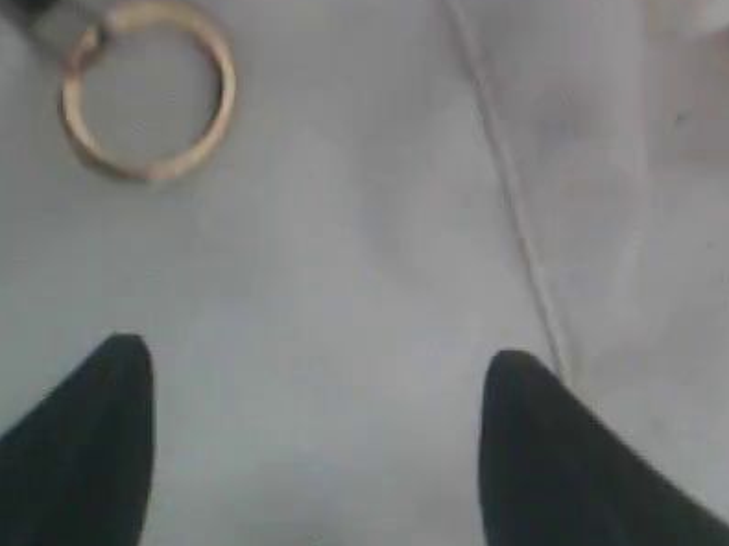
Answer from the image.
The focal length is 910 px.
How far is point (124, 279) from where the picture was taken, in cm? Approx. 16.8cm.
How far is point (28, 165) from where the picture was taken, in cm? Approx. 17.0cm.
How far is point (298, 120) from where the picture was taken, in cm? Approx. 17.1cm.
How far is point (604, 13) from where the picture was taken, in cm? Approx. 15.9cm.
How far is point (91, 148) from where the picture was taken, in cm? Approx. 17.1cm.
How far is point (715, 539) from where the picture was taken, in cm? Approx. 8.1cm.
